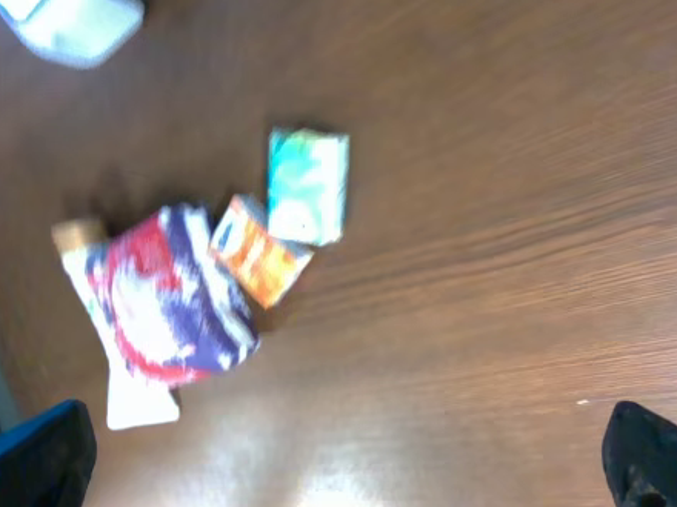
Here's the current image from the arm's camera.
How long would a straight line from point <402, 341> to point <371, 430> be? Report lengths in cm. about 8.6 cm
Let me check the distance from point <270, 360> to point <494, 89>. Report lengths in cm. about 28.2 cm
How much distance lies between point <623, 340> and point <414, 86>, point to point? Report lengths in cm. about 20.7 cm
Which of these is closer to the viewer: point <270, 360> or point <623, 340>? point <623, 340>
Does the camera see point <402, 341> from a shorter distance than point <671, 295>? Write 1 for yes and 0 for no. 0
What's the camera depth reading for point <414, 86>? Report lengths in cm. about 32.8 cm
